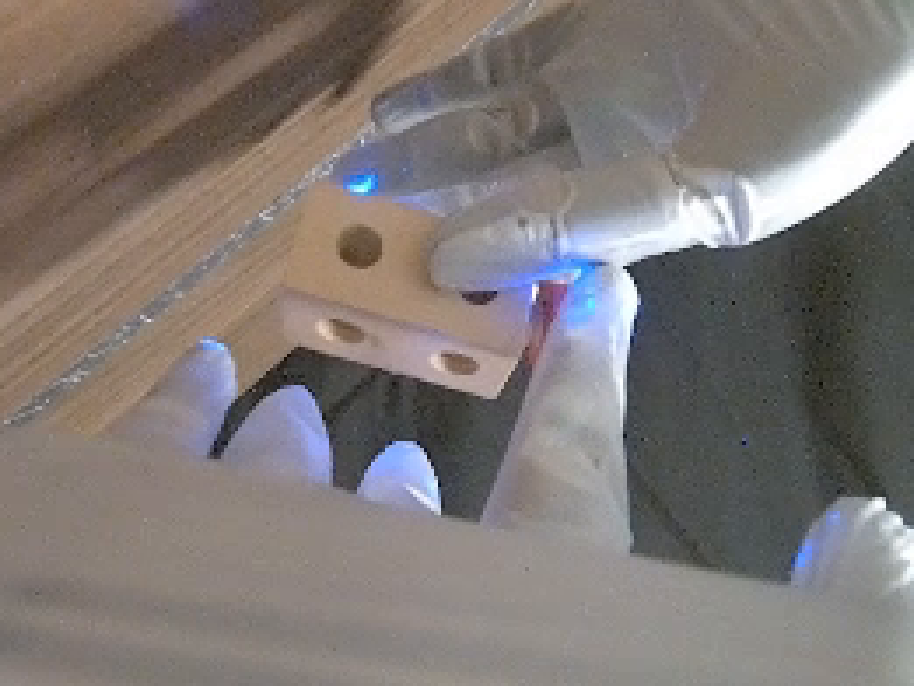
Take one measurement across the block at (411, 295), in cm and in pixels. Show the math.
True size ≈ 3.9 cm
Opposite edges: (389, 374), (434, 219)
Apparent size = √((434 - 389)² + (374 - 219)²) = 161 px
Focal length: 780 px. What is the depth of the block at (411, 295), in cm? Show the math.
Distance = focal length · true size / apparent size = 780 · 3.9 / 161 = 18.9 cm
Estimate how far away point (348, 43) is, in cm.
27.9
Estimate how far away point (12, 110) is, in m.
0.18
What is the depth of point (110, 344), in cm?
32.2
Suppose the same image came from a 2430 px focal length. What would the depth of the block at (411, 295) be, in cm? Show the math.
Distance = focal length · true size / apparent size = 2430 · 3.9 / 161 = 58.9 cm
